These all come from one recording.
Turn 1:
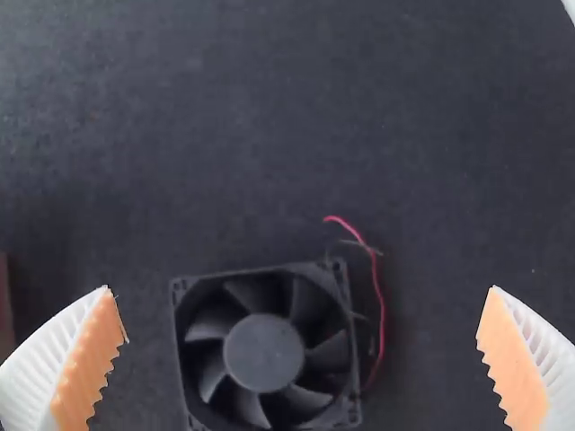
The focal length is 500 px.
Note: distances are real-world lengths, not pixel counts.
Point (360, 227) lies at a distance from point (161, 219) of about 127 mm.
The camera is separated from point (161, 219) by 312 mm.
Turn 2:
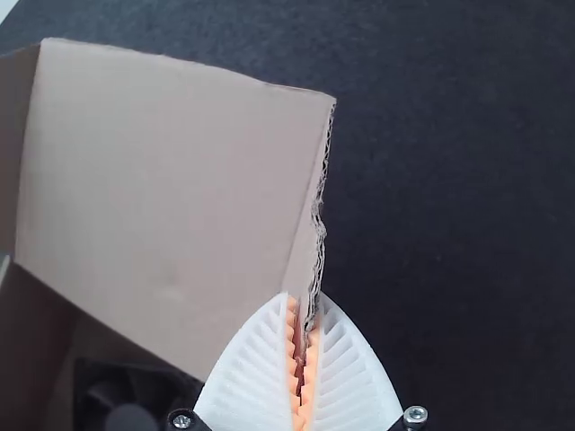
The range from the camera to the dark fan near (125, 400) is 284 mm.
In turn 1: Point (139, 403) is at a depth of 291 mm.
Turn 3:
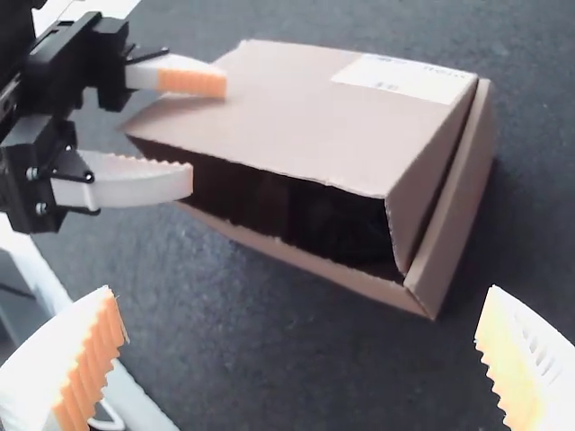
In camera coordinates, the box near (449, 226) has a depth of 253 mm.
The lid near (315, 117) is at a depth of 235 mm.
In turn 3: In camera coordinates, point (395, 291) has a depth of 254 mm.
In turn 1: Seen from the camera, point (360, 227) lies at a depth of 298 mm.
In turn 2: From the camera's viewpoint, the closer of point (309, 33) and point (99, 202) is point (99, 202).
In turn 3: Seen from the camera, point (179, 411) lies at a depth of 353 mm.
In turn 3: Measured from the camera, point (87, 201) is 216 mm away.
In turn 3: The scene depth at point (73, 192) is 213 mm.
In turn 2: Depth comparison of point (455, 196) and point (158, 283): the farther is point (455, 196).
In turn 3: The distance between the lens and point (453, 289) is 309 mm.
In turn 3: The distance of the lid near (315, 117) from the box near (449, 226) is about 91 mm.
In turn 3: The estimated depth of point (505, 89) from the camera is 345 mm.
